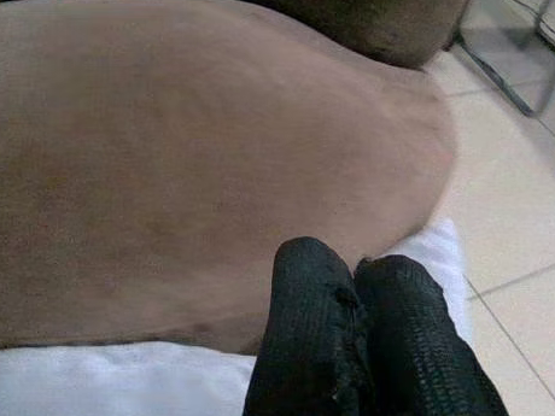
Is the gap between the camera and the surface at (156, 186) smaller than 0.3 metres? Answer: no
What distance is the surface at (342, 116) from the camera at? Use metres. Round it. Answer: about 0.55 metres
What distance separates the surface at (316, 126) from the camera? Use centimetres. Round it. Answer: about 53 centimetres
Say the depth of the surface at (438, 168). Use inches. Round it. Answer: about 22 inches
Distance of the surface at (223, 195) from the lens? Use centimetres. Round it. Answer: about 46 centimetres
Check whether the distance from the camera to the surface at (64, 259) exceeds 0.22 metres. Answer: yes
